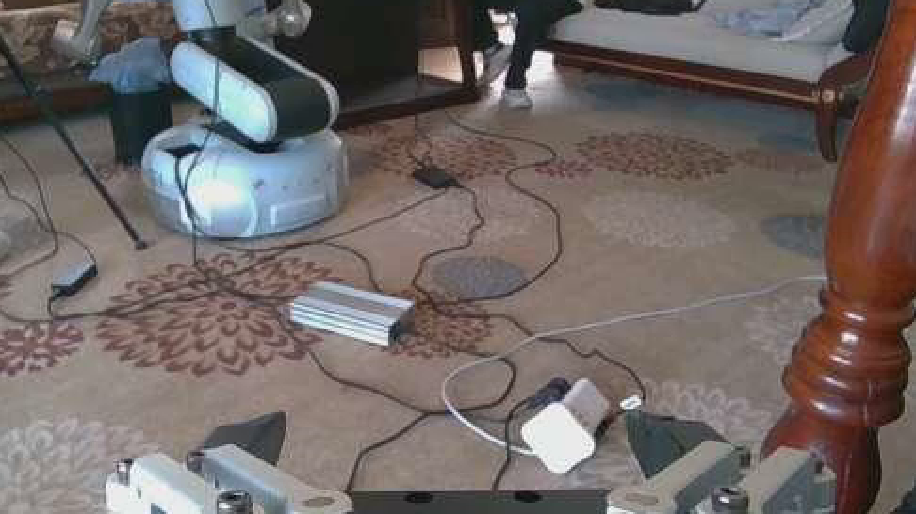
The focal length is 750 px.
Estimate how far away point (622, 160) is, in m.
2.750
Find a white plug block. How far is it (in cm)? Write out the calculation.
Pixel: (558, 433)
Endpoints: (552, 403), (592, 453)
Span in the image = sqrt((592 - 552)^2 + (453 - 403)^2) = 64 px
True span ≈ 10.2 cm
Distance = focal length * true span / span in the image = 750 * 10.2 / 64 = 119.5 cm
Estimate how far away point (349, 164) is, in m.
2.678
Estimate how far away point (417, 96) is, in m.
3.317
